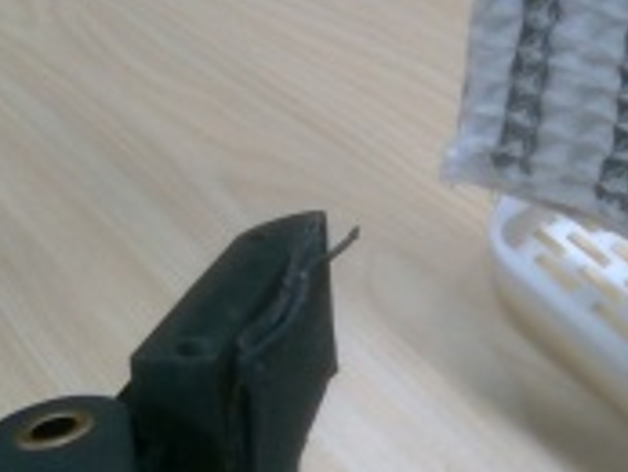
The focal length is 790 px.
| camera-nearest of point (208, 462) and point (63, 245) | point (208, 462) |
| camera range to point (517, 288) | 11.2 inches |
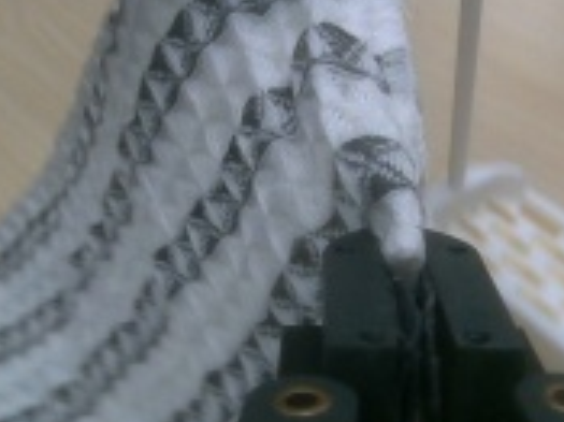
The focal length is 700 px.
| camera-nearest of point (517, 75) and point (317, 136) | point (317, 136) |
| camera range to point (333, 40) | 5.3 inches |
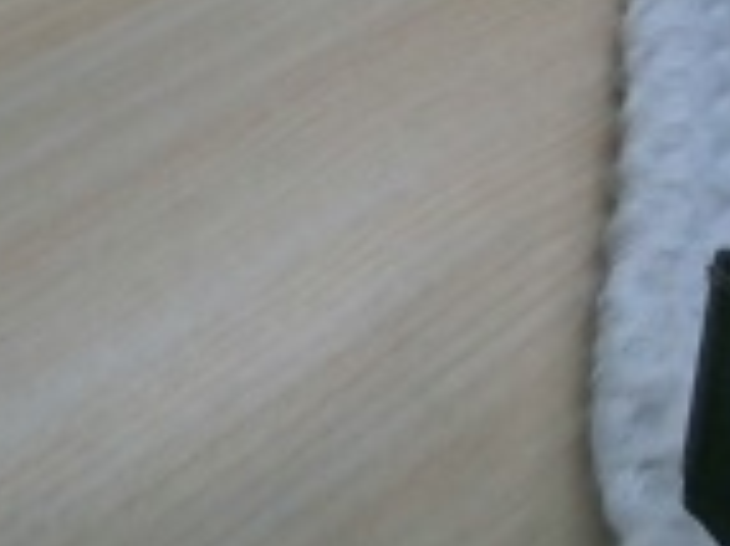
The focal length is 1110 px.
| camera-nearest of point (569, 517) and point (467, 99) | point (569, 517) |
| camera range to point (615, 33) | 7.2 inches |
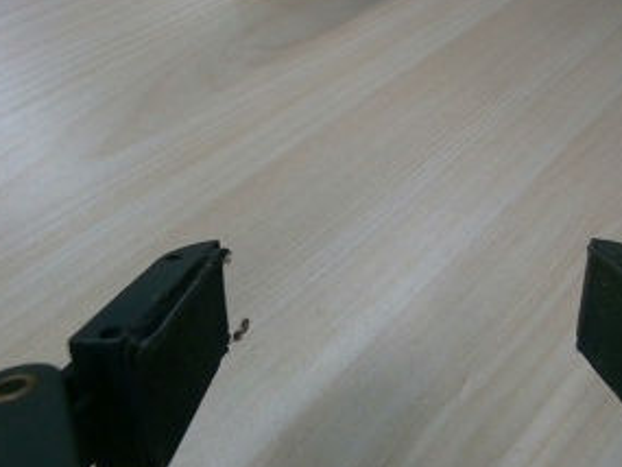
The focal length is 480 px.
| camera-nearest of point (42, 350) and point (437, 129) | point (42, 350) |
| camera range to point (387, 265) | 6.4 inches |
